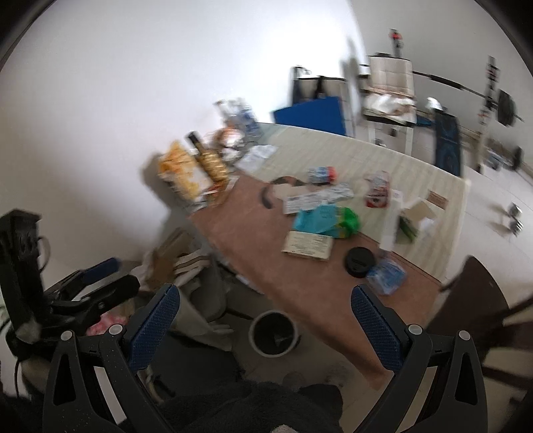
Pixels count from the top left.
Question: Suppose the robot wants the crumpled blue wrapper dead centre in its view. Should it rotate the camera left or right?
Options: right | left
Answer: right

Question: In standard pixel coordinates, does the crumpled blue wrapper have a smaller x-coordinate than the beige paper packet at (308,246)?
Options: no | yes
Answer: no

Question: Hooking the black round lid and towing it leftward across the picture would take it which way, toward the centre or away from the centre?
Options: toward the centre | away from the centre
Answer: toward the centre

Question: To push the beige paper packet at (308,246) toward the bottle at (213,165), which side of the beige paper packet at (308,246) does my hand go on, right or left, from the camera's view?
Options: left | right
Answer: right

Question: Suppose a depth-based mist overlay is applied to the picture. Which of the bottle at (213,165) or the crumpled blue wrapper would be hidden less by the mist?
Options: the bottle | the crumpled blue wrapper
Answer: the crumpled blue wrapper

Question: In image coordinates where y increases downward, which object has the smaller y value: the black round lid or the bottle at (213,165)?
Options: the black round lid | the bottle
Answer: the bottle

